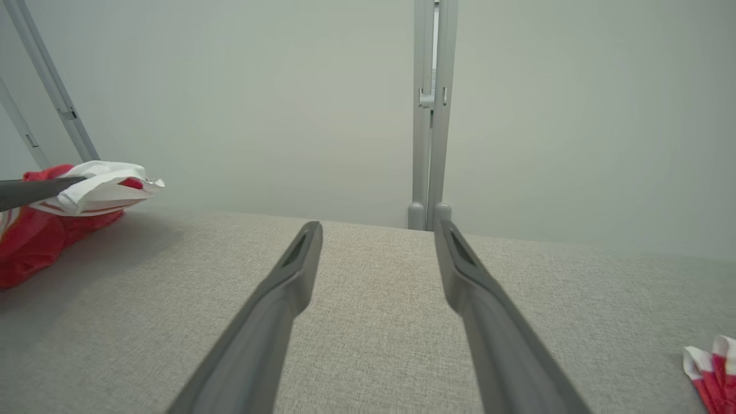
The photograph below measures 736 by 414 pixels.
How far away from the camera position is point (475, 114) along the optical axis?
1.808 feet

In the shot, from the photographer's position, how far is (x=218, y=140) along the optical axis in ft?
2.288

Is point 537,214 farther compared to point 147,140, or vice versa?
point 147,140

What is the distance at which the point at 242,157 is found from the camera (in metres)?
0.708

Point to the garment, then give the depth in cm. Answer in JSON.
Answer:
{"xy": [52, 229], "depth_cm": 30.9}

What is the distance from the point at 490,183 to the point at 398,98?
0.268m

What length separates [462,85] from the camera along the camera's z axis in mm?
533

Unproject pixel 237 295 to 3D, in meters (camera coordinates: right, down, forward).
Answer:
(-0.121, 0.084, 0.263)

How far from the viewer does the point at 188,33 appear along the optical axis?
585 mm

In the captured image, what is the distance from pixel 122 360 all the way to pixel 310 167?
1.703 feet

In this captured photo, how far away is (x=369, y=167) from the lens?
64.8cm

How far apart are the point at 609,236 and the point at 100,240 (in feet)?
3.001

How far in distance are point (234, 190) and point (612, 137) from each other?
2.812 feet

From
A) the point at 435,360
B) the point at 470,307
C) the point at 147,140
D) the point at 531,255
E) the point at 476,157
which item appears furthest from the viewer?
the point at 147,140

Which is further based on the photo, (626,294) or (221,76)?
(221,76)

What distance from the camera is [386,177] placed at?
65.1 cm

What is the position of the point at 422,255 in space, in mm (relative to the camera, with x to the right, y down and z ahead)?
(61, 54, 311)

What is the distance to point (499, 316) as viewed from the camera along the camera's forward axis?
0.070 m
